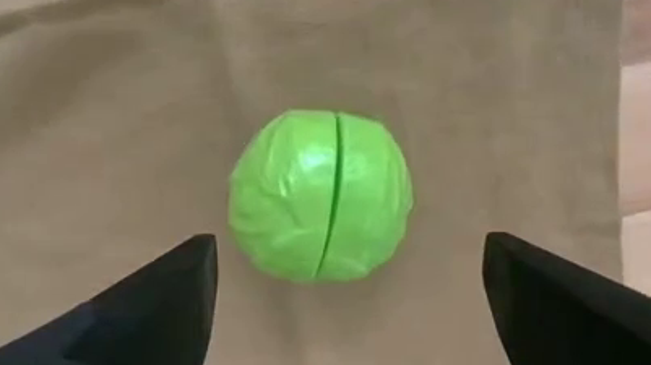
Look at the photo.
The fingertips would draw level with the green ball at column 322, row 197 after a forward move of 22mm.
